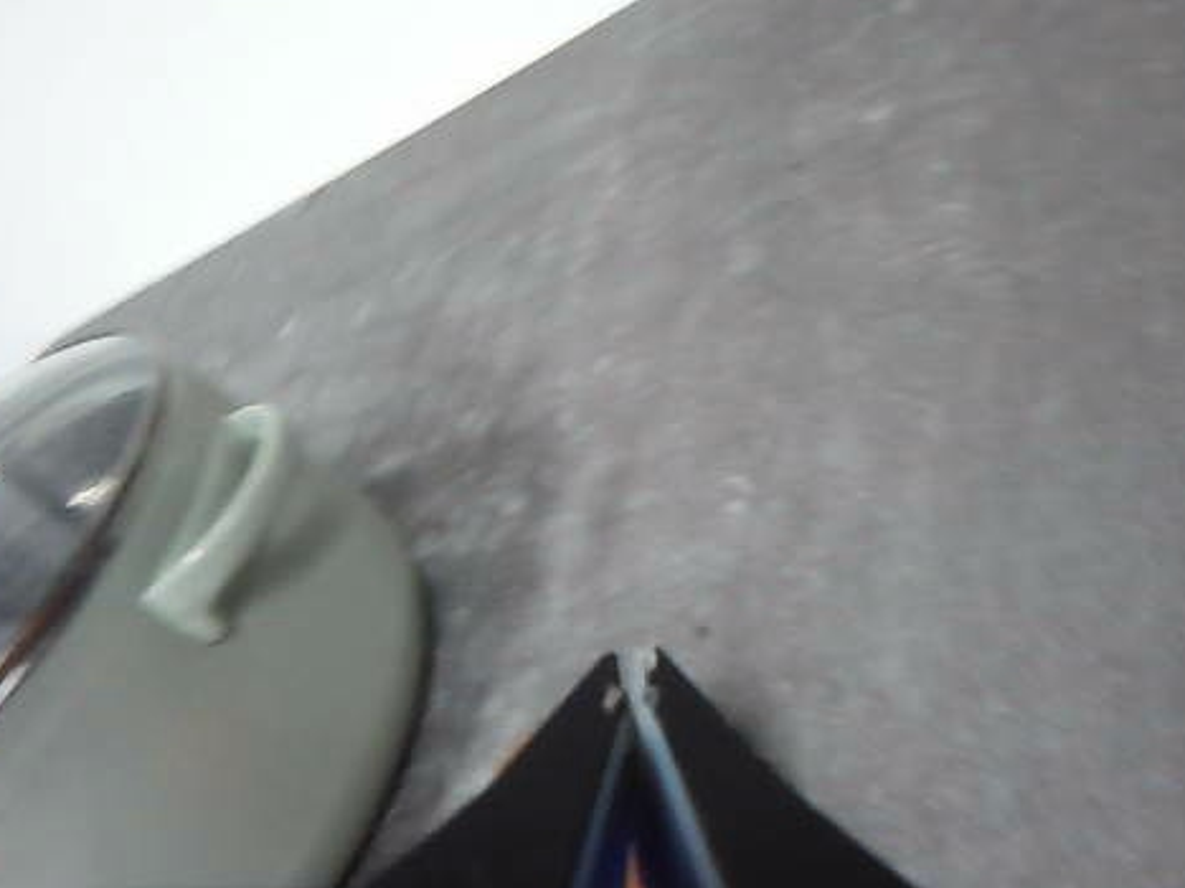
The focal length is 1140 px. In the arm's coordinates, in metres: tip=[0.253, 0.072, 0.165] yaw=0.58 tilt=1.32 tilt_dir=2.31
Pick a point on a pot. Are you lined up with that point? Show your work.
Pot: pixel (115, 640)
Going straight down, the gripper lands: below the picture
Offset right in the picture ~ -0.182 m
Offset up in the picture ~ 0.120 m
Picture right, in the arm's axes = (cos(yaw), sin(yaw)) = (cos(0.58), sin(0.58)) = (0.836, 0.548)
Picture up, in the arm's axes = (-sin(yaw), cos(yaw)) = (-0.548, 0.836)
Move = offset right * picture right + offset up * picture up = -0.182 * (0.836, 0.548) + 0.120 * (-0.548, 0.836) = (-0.218, 0.001) m
Target = tip + move = (0.253, 0.072) + (-0.218, 0.001) = (0.035, 0.073) m
Length of the move = sqrt((-0.218)**2 + 0.001**2) = 0.218 m
Lined up (within 0.02 m)? 0.218 >= 0.02, so no
